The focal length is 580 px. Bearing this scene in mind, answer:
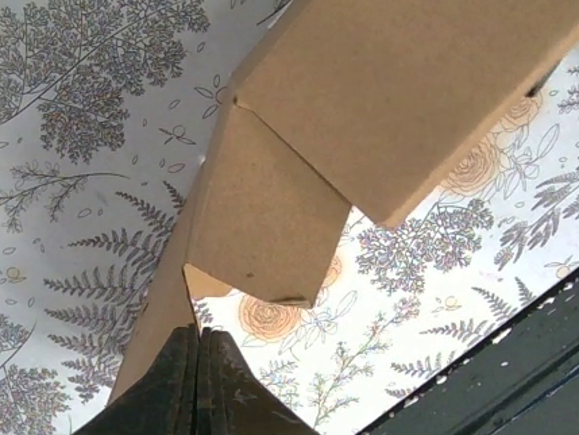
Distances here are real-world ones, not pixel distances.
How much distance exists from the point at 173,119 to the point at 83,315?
13.3cm

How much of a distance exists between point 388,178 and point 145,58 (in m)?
0.213

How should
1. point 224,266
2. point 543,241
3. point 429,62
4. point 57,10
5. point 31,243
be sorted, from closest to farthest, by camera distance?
1. point 429,62
2. point 224,266
3. point 57,10
4. point 31,243
5. point 543,241

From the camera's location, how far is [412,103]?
0.456 ft

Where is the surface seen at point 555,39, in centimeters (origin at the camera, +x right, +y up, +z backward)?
(5.4, 3.6, -13.0)

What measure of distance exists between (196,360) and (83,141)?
24.0cm

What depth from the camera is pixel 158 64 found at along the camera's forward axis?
0.313 m

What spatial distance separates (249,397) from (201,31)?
26.0 centimetres

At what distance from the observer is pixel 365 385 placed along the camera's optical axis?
0.393 m

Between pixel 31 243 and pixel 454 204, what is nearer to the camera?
pixel 31 243

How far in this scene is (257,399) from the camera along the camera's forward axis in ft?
0.295

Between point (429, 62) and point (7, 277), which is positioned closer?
point (429, 62)

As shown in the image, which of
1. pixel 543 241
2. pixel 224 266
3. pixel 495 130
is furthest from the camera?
pixel 543 241

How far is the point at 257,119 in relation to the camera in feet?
0.498

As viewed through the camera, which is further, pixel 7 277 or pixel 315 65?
pixel 7 277

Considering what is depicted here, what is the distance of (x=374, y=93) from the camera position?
142 mm

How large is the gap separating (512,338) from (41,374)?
0.311m

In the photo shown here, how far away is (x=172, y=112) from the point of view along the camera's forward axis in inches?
12.67

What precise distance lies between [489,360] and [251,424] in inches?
14.08

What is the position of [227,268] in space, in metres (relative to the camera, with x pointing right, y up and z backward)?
(-0.017, -0.014, -0.159)

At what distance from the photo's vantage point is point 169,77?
316 mm

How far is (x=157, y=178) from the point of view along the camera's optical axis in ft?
1.084

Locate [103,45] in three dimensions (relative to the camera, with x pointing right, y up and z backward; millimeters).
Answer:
(-99, 91, -306)
